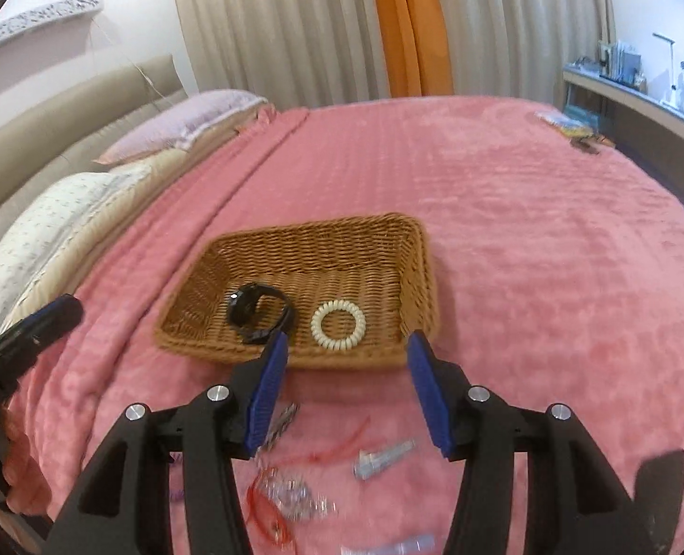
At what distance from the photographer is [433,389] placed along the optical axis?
8.4 cm

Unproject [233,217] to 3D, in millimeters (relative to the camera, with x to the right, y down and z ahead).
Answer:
(-214, -116, 537)

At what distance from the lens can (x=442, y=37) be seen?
1.27m

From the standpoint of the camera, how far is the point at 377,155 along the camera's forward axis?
2.066ft

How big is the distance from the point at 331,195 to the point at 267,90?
171.8cm

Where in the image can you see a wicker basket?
(412, 263)

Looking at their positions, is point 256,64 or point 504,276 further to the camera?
point 256,64

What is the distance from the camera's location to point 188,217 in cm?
55.9

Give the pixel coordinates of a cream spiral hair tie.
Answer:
(337, 325)

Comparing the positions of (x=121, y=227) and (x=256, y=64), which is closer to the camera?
(x=121, y=227)

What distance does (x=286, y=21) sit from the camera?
1302 millimetres

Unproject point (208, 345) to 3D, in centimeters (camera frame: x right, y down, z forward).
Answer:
(-12.0, 6.2, 23.9)

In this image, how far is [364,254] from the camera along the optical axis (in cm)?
34.9

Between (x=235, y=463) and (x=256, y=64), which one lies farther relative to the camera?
(x=256, y=64)

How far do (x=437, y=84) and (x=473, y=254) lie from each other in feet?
5.71

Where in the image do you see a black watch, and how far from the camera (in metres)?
(259, 313), 0.315 metres

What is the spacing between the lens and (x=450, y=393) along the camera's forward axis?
79 mm

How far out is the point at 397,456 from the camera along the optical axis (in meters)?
0.20

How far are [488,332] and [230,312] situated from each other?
257 mm

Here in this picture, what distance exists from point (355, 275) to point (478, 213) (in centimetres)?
21.4
